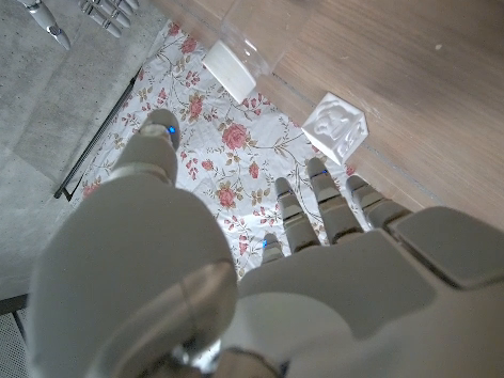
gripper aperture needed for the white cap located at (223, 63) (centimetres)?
~1.8 centimetres
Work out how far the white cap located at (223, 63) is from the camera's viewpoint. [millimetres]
~152 millimetres
